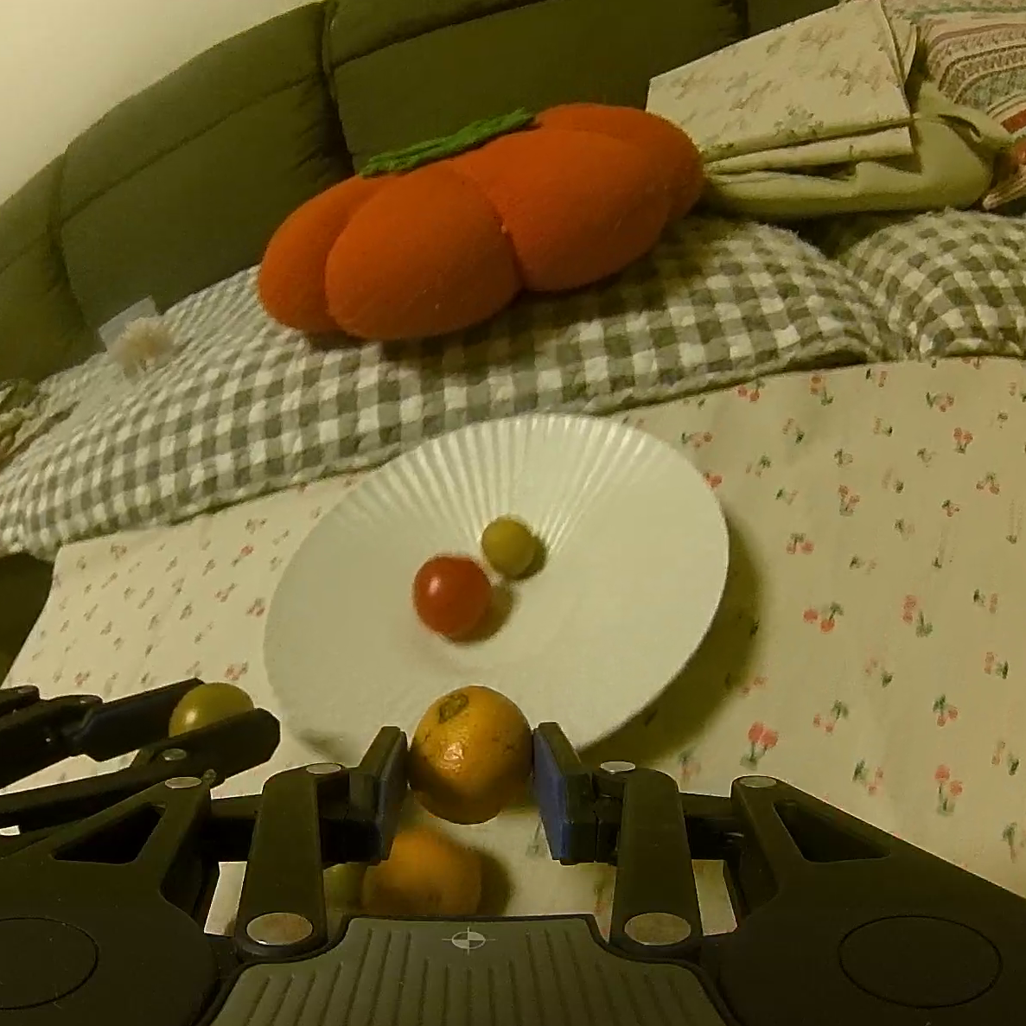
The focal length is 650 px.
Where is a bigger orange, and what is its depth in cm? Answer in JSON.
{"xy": [471, 746], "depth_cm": 12.6}
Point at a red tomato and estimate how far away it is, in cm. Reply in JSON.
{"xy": [452, 594], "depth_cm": 28.6}
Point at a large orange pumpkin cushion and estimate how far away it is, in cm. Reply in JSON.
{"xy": [433, 247], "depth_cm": 35.1}
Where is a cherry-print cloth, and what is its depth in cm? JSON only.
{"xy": [933, 645], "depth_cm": 21.3}
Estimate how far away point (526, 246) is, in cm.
35.1
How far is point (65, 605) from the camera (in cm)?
47.3
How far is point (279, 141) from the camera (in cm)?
73.8
